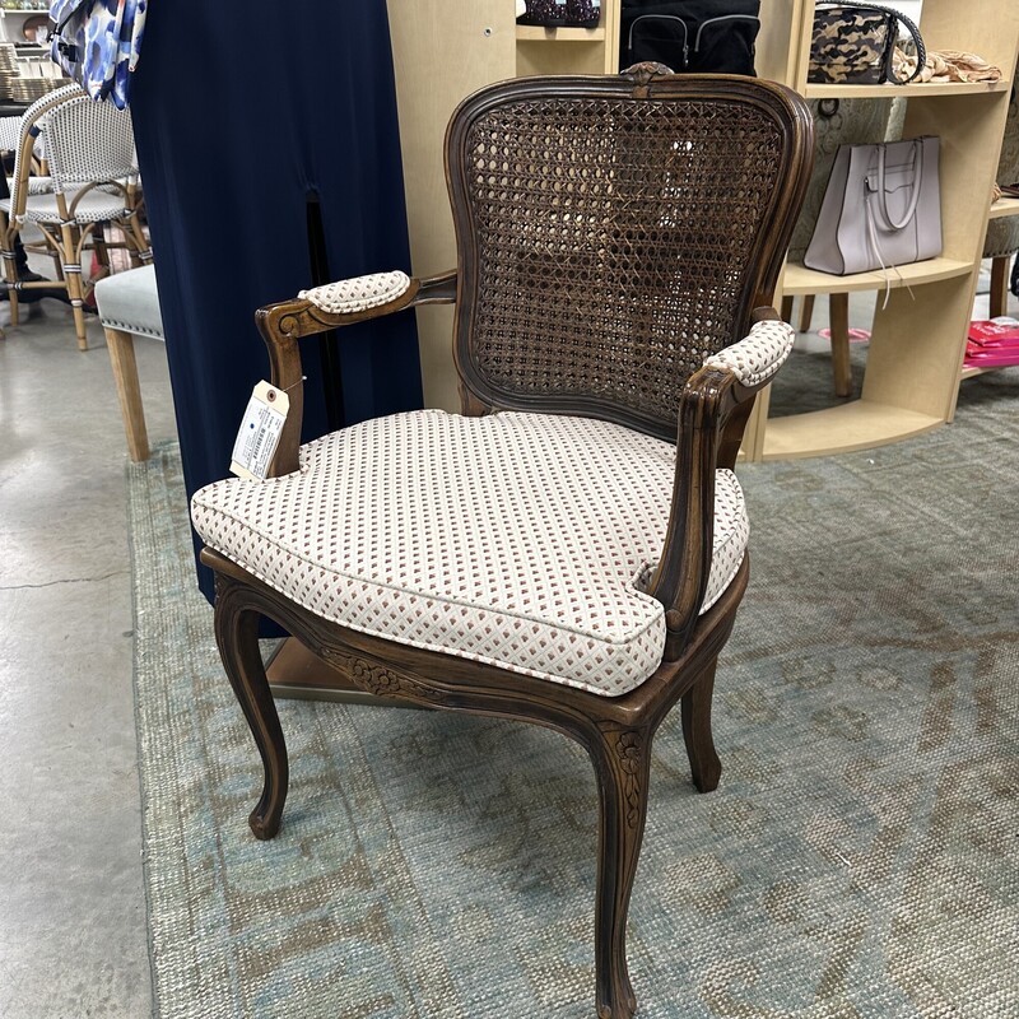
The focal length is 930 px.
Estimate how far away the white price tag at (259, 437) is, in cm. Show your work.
Endpoints: (275, 386), (244, 480)
True span ≈ 12.1 cm
Span in the image = √((275 − 244)² + (480 − 386)²) = 99 px
Distance = focal length × true span ÷ span in the image = 930 × 12.1 ÷ 99 = 113.7 cm
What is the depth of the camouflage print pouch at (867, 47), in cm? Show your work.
Endpoints: (810, 45), (925, 45)
True span ≈ 25.9 cm
Span in the image = 925 − 810 = 115 px
Distance = focal length × true span ÷ span in the image = 930 × 25.9 ÷ 115 = 209.5 cm
